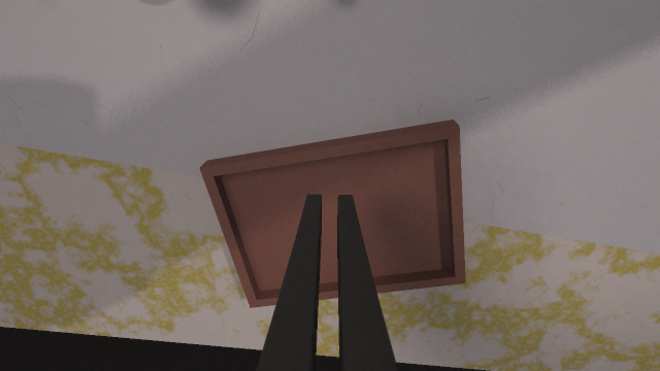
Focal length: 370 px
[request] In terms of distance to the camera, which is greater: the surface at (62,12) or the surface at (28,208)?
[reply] The surface at (28,208).
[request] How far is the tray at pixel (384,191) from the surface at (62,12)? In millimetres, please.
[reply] 181mm.
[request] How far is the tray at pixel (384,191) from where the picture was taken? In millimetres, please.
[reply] 203mm.
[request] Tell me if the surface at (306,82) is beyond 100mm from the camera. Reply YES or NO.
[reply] YES.
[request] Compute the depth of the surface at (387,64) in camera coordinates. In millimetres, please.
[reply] 177mm.
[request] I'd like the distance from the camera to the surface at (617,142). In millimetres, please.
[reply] 189mm.
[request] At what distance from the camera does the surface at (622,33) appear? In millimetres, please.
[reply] 167mm.
